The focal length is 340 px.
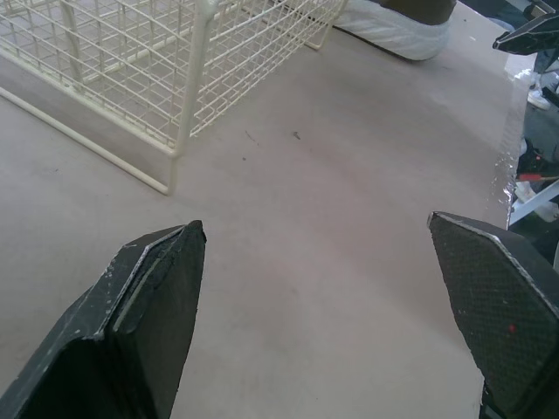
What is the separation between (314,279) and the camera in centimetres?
18.8

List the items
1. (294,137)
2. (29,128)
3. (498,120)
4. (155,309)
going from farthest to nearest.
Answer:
(498,120)
(294,137)
(29,128)
(155,309)

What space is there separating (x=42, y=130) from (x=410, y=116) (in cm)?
29.8

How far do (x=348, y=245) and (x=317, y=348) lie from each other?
0.068 meters

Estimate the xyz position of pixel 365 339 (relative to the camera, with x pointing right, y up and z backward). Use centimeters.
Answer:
(4.2, -6.8, -17.5)

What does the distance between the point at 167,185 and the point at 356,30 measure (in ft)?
1.063

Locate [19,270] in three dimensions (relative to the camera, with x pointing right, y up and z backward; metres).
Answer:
(-0.110, -0.027, -0.142)

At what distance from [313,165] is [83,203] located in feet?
0.476

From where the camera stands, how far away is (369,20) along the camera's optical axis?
0.394m

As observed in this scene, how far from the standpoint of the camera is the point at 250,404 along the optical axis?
141 millimetres

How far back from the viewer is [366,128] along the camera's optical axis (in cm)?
29.6

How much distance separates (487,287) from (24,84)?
249 mm

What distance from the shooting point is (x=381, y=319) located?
0.605 ft

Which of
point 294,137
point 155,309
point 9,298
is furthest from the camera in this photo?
point 294,137

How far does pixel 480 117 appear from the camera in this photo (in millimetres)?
380

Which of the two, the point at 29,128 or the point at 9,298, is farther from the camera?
the point at 29,128

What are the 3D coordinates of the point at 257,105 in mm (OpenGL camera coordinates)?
(-19, 78, -267)

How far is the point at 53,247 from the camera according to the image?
152 millimetres

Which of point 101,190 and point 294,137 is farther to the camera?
point 294,137

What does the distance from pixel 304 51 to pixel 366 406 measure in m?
0.312

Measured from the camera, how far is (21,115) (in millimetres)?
189

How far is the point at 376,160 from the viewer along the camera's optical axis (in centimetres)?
27.2
